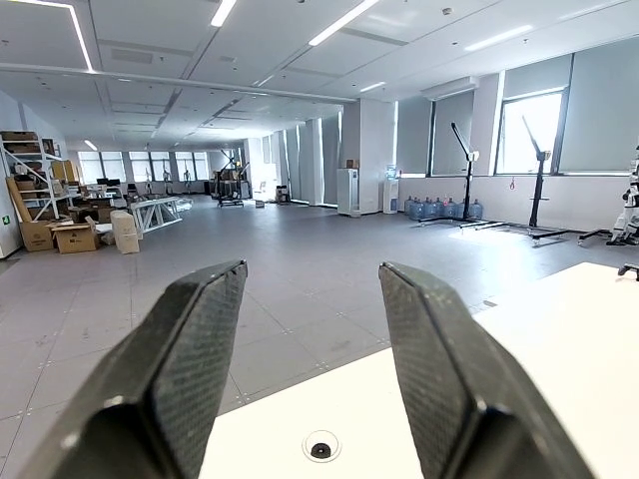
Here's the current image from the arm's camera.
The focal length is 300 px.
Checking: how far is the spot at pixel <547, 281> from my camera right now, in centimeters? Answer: 91.2
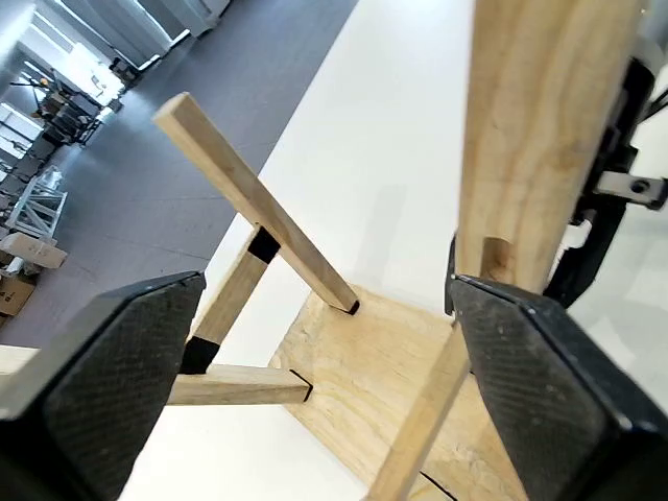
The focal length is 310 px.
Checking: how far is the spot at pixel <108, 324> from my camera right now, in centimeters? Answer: 7.7
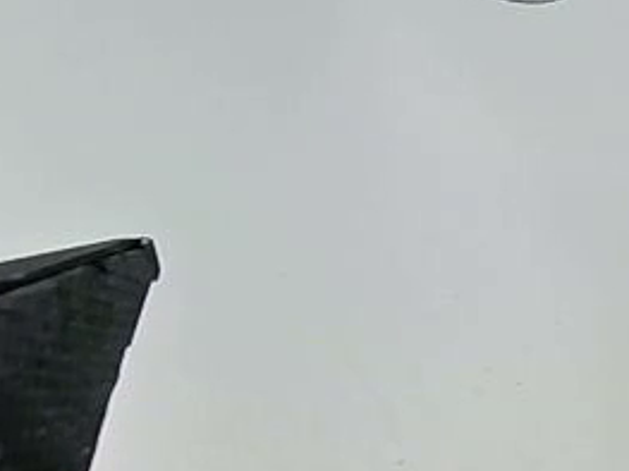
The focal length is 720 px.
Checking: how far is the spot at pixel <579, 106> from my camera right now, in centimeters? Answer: 31.0
